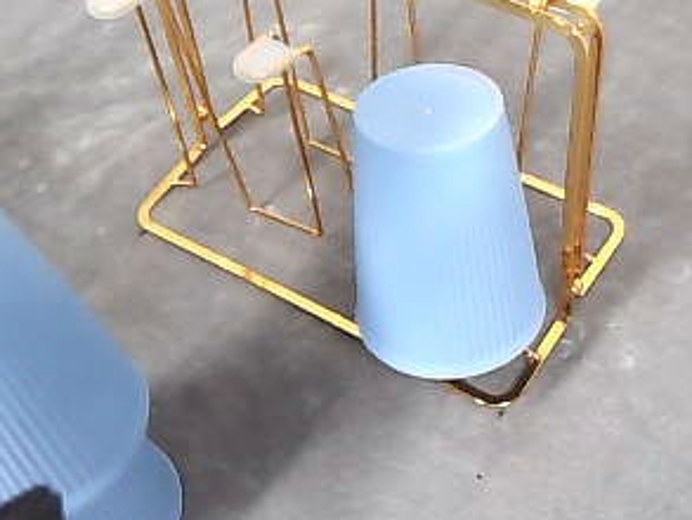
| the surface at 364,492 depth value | 455 millimetres |
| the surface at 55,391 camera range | 362 millimetres |
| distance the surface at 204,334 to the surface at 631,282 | 207 millimetres |
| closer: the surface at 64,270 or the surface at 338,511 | the surface at 338,511 |
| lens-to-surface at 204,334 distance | 519 millimetres |
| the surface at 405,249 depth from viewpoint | 399 millimetres |
